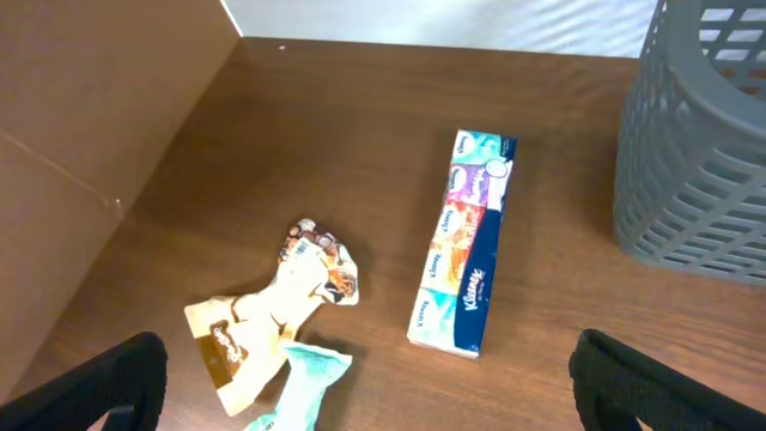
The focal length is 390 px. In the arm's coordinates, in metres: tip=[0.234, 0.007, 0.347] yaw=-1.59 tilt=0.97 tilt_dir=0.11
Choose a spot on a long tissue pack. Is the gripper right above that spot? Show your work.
Long tissue pack: at (448, 322)
Going straight down, the gripper lands at: (444, 411)
Error right in the picture ≈ 0.010 m
Error up in the picture ≈ 0.080 m
Picture right, in the arm's axes = (cos(yaw), sin(yaw)) = (cos(-1.59), sin(-1.59)) = (-0.019, -1.000)
Picture up, in the arm's axes = (-sin(yaw), cos(yaw)) = (1.000, -0.019)
Move = error right × picture right + error up × picture up = 0.010 × (-0.019, -1.000) + 0.080 × (1.000, -0.019) = (0.080, -0.012) m
Target = tip + move = (0.234, 0.007) + (0.080, -0.012) = (0.314, -0.005) m
Distance to move = √(0.080² + (-0.012)²) = 0.081 m
Lined up (within 0.02 m)? 0.081 ≥ 0.02, so no
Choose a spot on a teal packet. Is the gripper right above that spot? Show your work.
Teal packet: at (320, 364)
Going straight down, the gripper lands at: (444, 411)
Error right in the picture ≈ -0.133 m
Error up in the picture ≈ 0.046 m
Picture right, in the arm's axes = (cos(yaw), sin(yaw)) = (cos(-1.59), sin(-1.59)) = (-0.019, -1.000)
Picture up, in the arm's axes = (-sin(yaw), cos(yaw)) = (1.000, -0.019)
Move = error right × picture right + error up × picture up = -0.133 × (-0.019, -1.000) + 0.046 × (1.000, -0.019) = (0.049, 0.132) m
Target = tip + move = (0.234, 0.007) + (0.049, 0.132) = (0.283, 0.139) m
Distance to move = √(0.049² + 0.132²) = 0.141 m
Lined up (within 0.02 m)? 0.141 ≥ 0.02, so no
